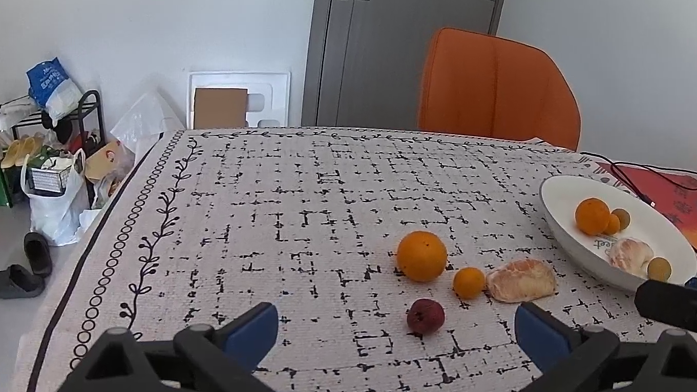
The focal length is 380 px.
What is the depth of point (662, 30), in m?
0.84
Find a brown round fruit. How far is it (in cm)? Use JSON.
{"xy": [659, 268], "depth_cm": 32.5}
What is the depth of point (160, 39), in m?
1.29
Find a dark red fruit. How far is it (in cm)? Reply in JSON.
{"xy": [426, 316], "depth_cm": 24.3}
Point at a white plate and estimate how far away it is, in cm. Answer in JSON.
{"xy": [562, 191], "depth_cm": 42.2}
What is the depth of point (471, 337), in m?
0.25
